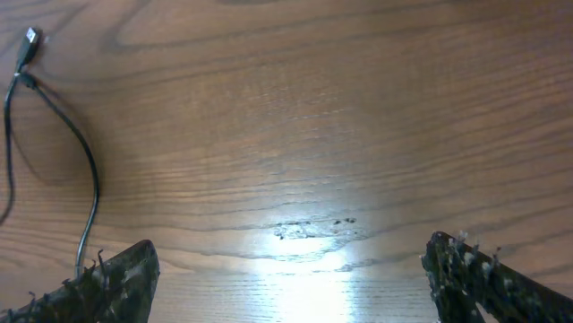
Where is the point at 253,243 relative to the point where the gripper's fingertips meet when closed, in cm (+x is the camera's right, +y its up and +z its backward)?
(-2.9, -4.5, -18.4)

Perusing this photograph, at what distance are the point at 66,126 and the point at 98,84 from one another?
69 mm

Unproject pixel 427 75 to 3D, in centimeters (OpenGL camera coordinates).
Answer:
(10.5, 6.1, -21.1)

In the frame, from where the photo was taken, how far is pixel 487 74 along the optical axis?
0.20 meters

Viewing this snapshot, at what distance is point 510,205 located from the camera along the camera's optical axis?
0.686 feet

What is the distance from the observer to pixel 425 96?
8.40 inches

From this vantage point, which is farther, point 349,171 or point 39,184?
point 39,184

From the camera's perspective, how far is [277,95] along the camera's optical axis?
246mm

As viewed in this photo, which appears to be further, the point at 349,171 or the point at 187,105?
the point at 187,105

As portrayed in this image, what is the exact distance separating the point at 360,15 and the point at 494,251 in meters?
0.20

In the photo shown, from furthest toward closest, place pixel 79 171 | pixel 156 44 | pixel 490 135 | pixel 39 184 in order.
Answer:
pixel 39 184 > pixel 79 171 > pixel 156 44 > pixel 490 135

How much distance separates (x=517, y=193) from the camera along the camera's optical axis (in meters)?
0.21

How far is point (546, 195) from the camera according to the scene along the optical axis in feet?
0.66

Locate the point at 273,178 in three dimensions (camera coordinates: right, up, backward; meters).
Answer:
(-0.009, -0.017, -0.261)

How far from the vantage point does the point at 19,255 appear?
1.284ft

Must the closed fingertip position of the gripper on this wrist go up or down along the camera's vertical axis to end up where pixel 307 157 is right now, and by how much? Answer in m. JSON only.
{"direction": "up", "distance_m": 0.037}

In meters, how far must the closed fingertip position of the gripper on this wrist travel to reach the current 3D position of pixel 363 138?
0.16

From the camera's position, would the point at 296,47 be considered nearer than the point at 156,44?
Yes

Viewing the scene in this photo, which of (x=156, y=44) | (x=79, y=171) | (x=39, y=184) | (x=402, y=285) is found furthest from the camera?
(x=39, y=184)

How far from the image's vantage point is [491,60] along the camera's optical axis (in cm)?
19.8

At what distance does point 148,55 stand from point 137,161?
0.11 meters

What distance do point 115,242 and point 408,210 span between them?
31.6 centimetres

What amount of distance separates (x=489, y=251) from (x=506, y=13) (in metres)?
0.17

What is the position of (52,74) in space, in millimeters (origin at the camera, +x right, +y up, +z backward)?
(-256, 95, -318)

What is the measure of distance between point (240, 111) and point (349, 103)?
95 mm

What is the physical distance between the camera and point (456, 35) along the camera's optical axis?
20.1cm

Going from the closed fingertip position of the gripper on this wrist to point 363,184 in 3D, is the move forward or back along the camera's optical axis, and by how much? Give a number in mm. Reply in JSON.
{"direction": "forward", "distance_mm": 143}
